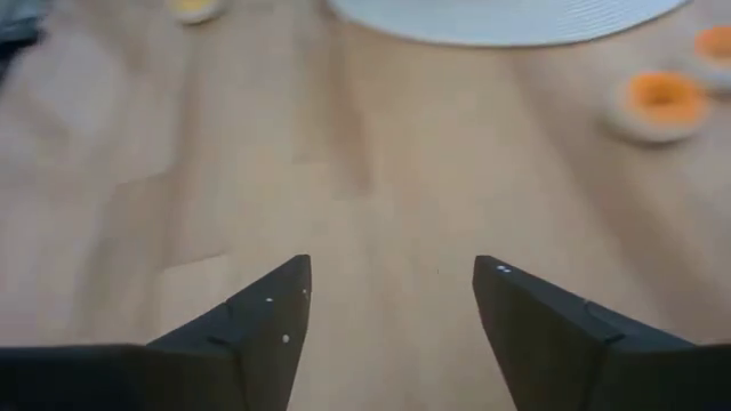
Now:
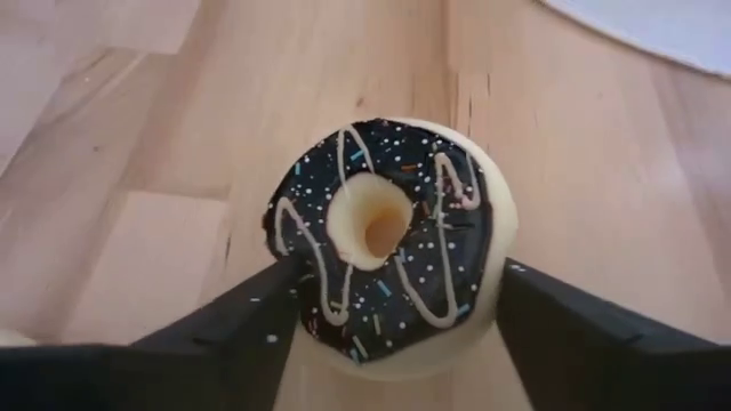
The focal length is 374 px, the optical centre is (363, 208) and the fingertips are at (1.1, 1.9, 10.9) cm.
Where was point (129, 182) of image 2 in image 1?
[161, 263]
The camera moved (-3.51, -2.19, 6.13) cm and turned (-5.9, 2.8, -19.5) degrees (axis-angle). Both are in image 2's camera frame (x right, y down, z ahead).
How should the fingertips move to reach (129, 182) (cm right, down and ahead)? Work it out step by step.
In image 1: (161, 263)
Lens distortion: small
Corrected for the turn = (161, 263) rotated by (5.9, -2.8, 19.5) degrees = (137, 150)
Disparity in y = 150 − 182 = -32 px
Pixels from centre = 150 − 208 = -58 px
Depth = (focal length × move down − pixels from centre × move ahead) ÷ disparity = (374 × (-2.19) − (-58) × 6.13) ÷ (-32) = (-819.06 − (-355.54)) ÷ (-32) = -463.52 ÷ (-32) = 14.5 cm
Right of the camera = (x − centre x) × depth ÷ focal length = (129 − 363) × 14.5 ÷ 374 = -9.1 cm
Down from the camera = (y − centre y) × depth ÷ focal length = (182 − 208) × 14.5 ÷ 374 = -1.0 cm
From the fingertips = (right, down, depth) − fingertips = (-9.1, -1.0, 14.5) − (1.1, 1.9, 10.9) = (-10.2, -2.9, 3.6) cm
Between the fingers? no
